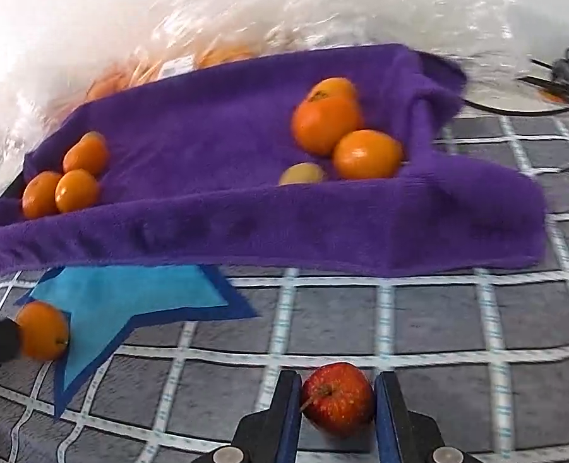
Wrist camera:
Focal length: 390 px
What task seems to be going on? The gripper seems to be picking up or moving a small red fruit near a purple fabric-lined container.
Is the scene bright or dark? Bright
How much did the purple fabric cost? Can't tell from the photo.
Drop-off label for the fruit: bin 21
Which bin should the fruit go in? The fruit should go in bin 21.
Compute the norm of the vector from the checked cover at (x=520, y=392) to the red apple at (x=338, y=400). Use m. Approximately 0.068 metres.
